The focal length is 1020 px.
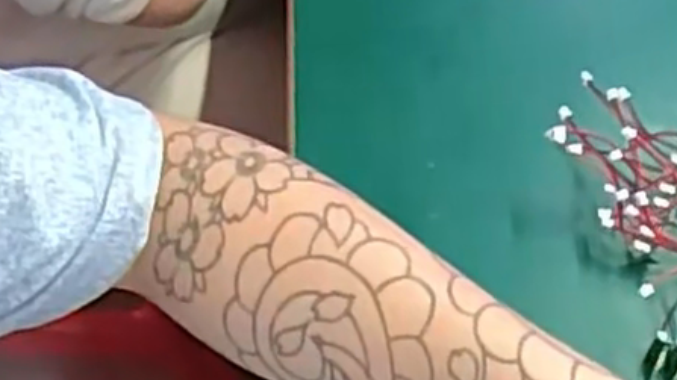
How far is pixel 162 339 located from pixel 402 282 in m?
0.752

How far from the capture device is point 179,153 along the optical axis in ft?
1.188

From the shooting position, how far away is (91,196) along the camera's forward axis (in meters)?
0.339

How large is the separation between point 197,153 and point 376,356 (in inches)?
3.80

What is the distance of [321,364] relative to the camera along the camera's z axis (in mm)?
342

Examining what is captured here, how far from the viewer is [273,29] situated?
0.641 metres

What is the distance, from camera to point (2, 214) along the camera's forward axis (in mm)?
308

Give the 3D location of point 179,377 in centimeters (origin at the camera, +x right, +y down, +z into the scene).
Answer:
(-16.7, 19.7, 105.5)

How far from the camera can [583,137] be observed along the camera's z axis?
15.60 inches

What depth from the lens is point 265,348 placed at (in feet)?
1.150

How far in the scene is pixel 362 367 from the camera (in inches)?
13.16

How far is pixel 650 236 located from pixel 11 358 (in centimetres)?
82.5

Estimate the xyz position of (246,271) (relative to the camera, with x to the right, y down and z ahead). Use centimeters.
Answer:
(-3.2, 2.8, 34.6)

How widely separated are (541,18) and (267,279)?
0.215 m

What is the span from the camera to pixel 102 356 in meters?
1.054

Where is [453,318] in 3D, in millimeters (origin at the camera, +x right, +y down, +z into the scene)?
(36, 41, 320)
